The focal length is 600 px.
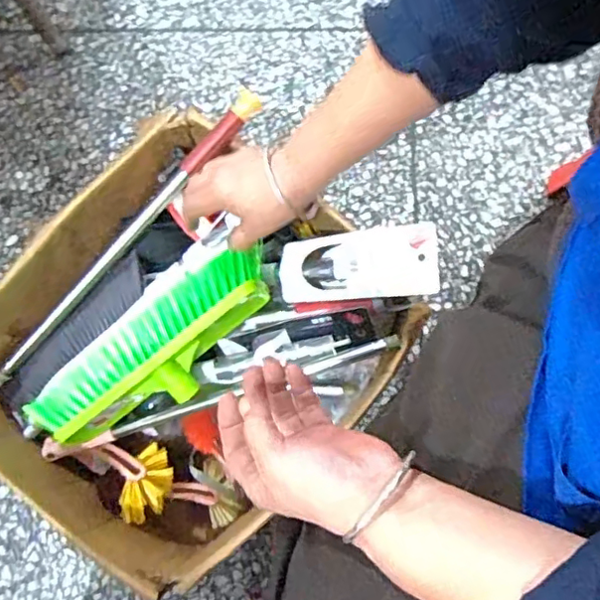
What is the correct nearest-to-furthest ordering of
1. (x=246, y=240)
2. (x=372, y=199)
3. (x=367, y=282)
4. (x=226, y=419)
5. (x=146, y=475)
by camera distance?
(x=226, y=419) → (x=246, y=240) → (x=367, y=282) → (x=146, y=475) → (x=372, y=199)

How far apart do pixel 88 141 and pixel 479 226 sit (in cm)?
59.4

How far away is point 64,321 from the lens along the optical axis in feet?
2.26

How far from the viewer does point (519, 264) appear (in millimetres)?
423

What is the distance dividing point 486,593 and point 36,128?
889 mm

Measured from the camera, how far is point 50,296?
0.70m

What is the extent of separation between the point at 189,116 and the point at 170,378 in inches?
11.30

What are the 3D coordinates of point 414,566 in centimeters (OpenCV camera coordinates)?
(5.7, 13.3, 29.8)

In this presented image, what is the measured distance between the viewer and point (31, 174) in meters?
0.89

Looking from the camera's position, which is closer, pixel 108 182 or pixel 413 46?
pixel 413 46

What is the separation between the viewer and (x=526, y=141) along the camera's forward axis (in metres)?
0.89

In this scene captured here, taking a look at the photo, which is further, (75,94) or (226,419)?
(75,94)

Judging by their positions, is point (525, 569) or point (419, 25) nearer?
point (525, 569)

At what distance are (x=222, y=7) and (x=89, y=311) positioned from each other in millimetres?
553

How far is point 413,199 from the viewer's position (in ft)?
2.86

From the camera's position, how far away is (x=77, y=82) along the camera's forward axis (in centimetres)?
92.2

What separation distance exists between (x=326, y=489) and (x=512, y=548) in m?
0.10

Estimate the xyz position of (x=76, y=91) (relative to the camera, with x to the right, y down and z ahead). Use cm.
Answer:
(-34.4, -32.1, 91.9)

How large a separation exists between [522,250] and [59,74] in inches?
31.13

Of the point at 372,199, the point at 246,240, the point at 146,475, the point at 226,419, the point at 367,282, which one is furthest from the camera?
the point at 372,199

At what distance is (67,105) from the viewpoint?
3.006ft

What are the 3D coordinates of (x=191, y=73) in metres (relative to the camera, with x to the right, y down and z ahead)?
(-0.168, -0.352, 0.923)

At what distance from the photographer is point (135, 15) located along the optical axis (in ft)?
3.11
